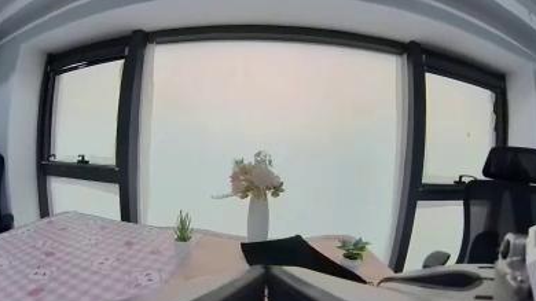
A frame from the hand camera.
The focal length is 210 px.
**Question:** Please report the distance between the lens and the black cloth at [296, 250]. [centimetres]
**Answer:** About 67.2 cm from the camera.

